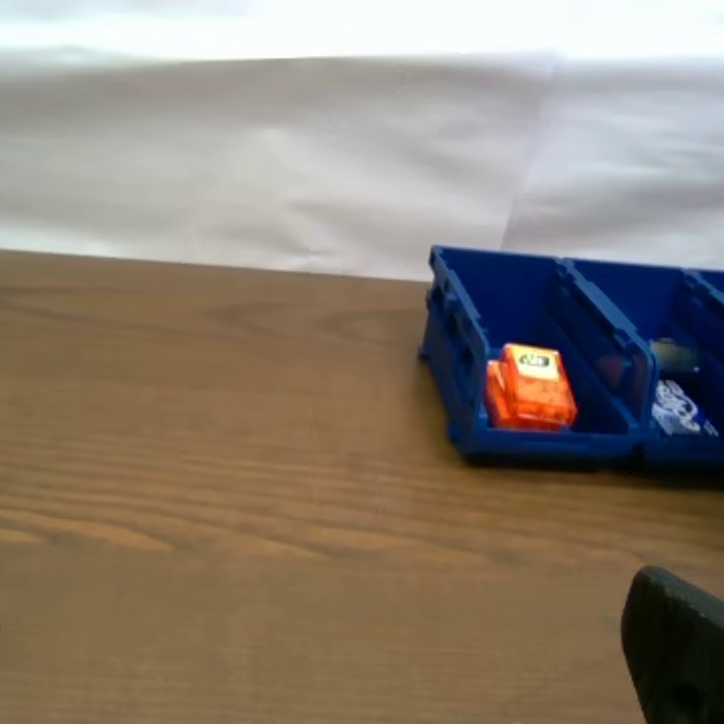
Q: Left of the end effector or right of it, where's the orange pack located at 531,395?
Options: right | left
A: right
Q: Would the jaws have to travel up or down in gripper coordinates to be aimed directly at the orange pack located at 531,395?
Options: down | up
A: down
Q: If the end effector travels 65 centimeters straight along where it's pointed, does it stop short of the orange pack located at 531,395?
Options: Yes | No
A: No
